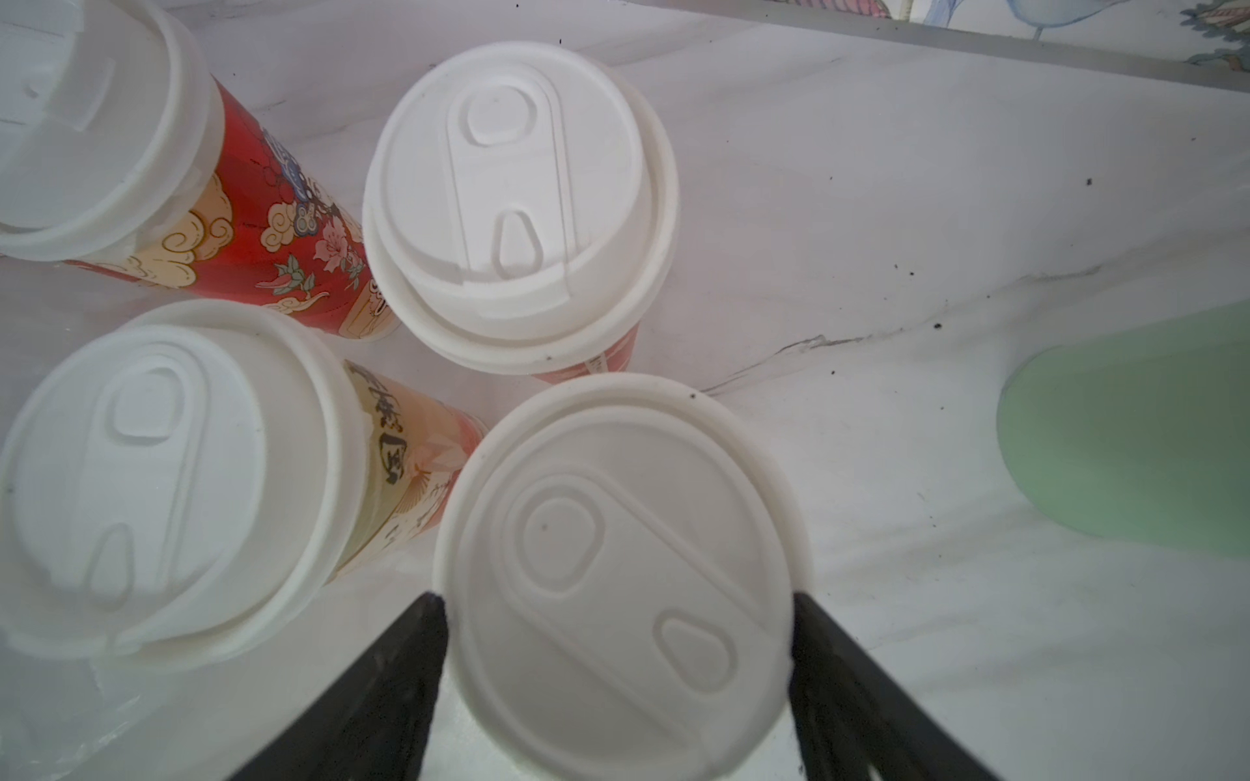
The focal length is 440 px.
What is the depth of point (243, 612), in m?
0.10
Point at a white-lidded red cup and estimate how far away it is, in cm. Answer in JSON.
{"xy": [523, 185], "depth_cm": 10.8}
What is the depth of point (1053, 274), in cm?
27.3
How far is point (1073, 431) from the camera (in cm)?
22.1
